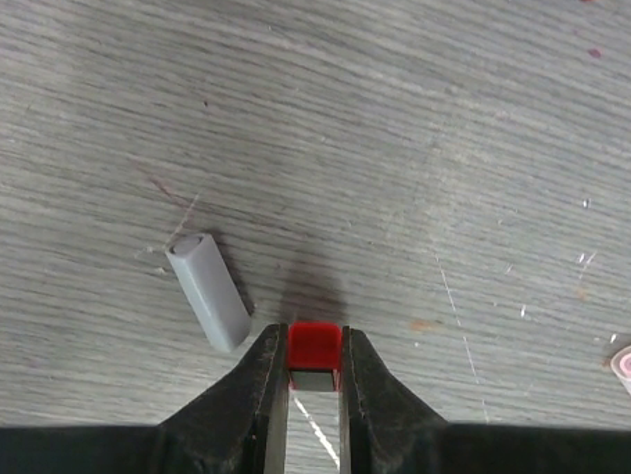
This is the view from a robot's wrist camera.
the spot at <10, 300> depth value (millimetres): 141
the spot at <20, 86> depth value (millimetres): 120
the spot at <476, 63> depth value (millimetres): 128
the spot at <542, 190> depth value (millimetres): 144
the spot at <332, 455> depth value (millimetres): 177
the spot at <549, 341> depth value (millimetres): 165
